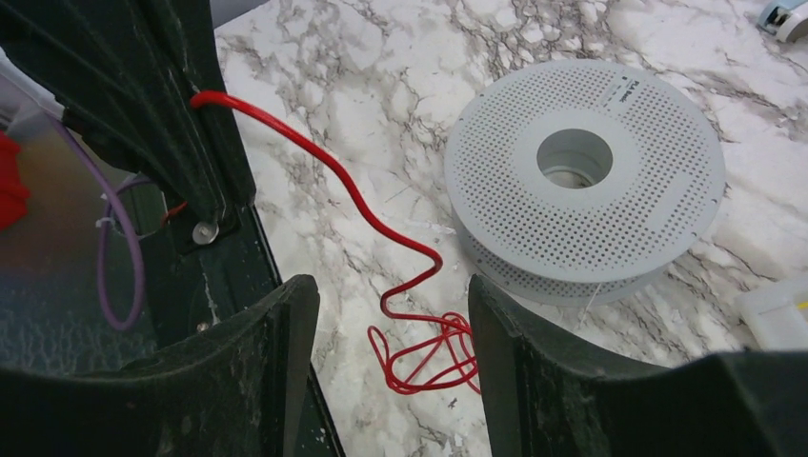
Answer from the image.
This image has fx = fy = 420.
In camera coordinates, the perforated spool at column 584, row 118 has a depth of three hundred twenty-five millimetres.
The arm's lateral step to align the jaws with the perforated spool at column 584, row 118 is one hundred forty-six millimetres right.
